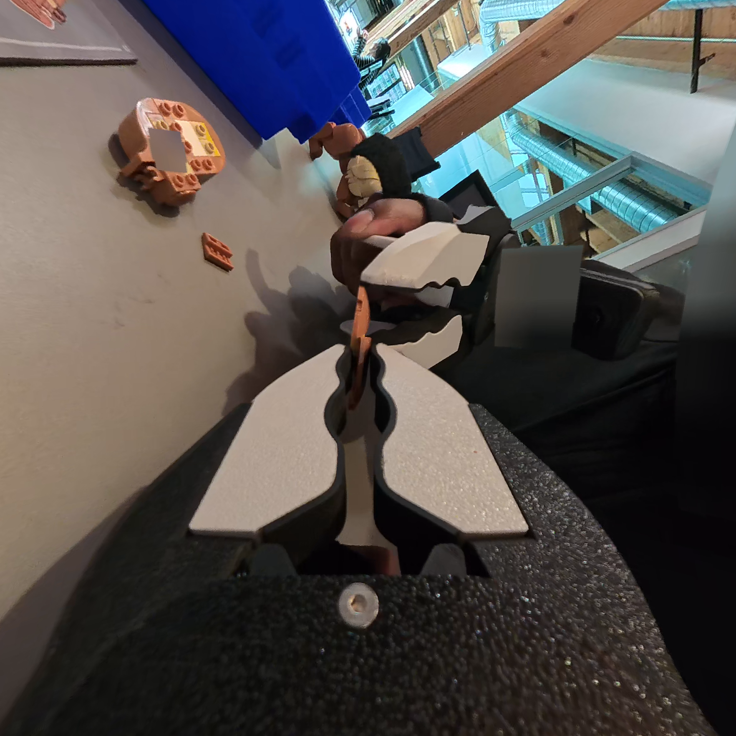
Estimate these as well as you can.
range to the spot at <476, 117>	150.4 cm
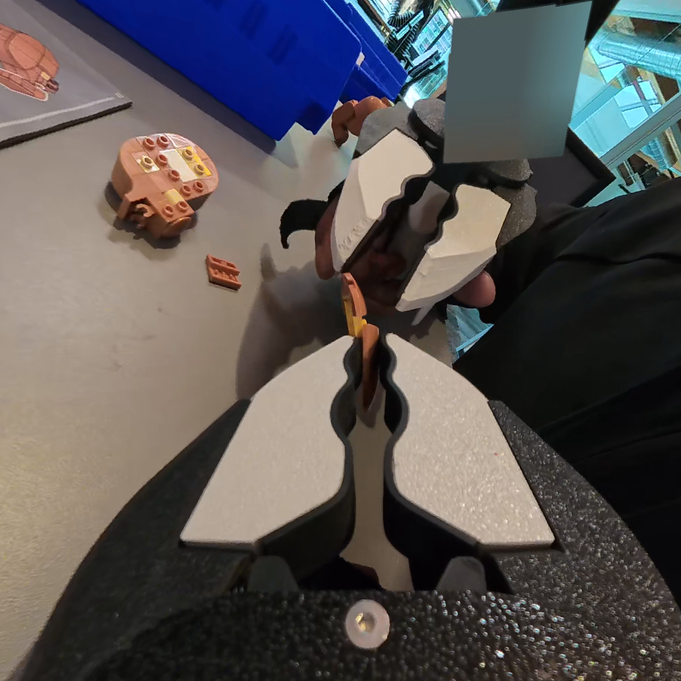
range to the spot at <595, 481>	20.7 cm
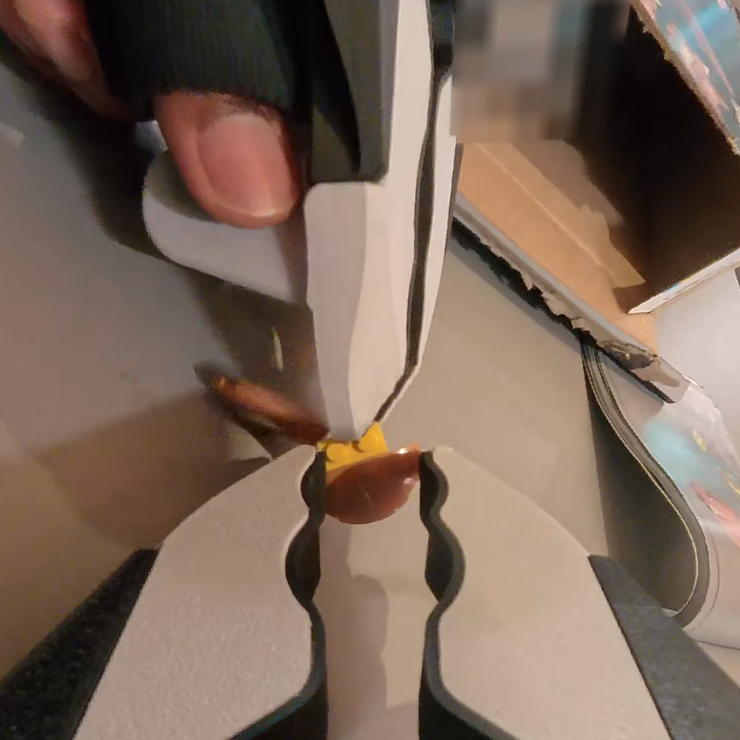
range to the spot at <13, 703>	6.3 cm
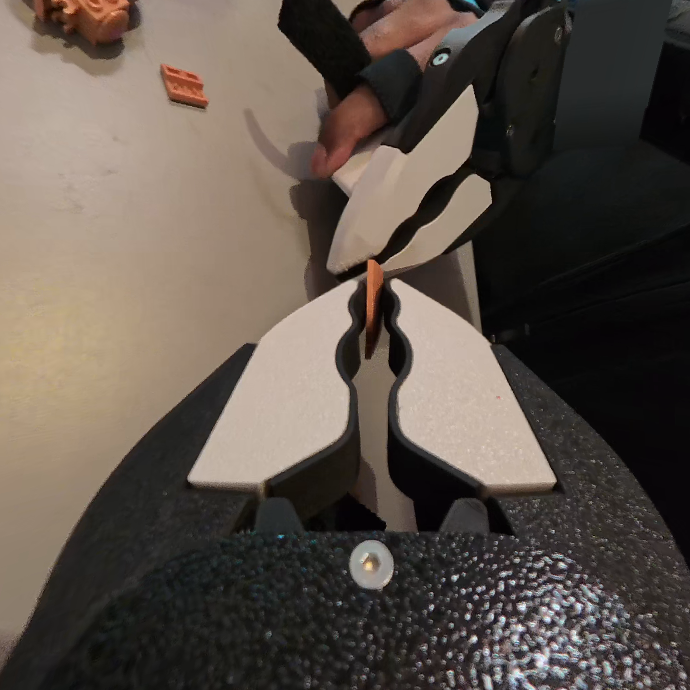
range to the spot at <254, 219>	16.9 cm
